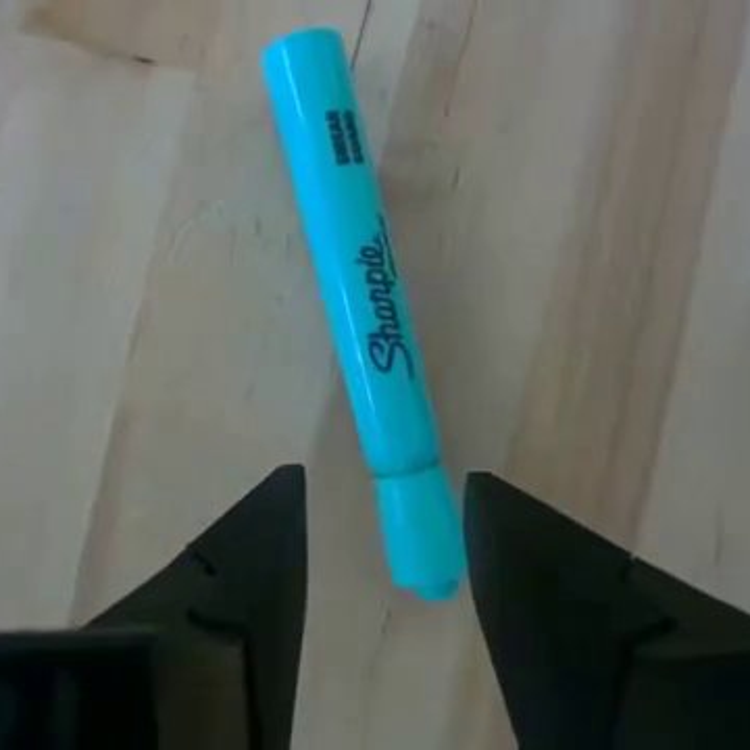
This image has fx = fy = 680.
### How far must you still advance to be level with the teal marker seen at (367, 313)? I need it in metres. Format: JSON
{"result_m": 0.034}

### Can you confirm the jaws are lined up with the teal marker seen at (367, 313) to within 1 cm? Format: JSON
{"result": false}

